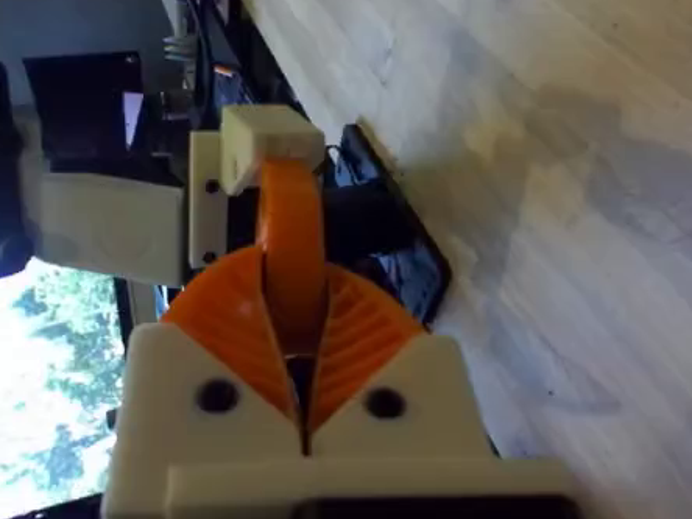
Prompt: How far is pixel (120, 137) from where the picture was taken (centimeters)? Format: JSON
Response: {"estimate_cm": 184.4}

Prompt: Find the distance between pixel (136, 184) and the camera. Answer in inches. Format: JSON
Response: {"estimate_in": 12.2}

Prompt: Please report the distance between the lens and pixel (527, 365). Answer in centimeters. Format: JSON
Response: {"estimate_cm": 37.2}

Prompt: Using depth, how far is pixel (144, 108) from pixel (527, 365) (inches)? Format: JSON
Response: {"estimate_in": 64.5}

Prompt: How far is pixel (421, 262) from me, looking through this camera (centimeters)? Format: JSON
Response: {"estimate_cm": 45.6}

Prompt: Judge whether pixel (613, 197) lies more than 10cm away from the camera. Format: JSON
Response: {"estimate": true}

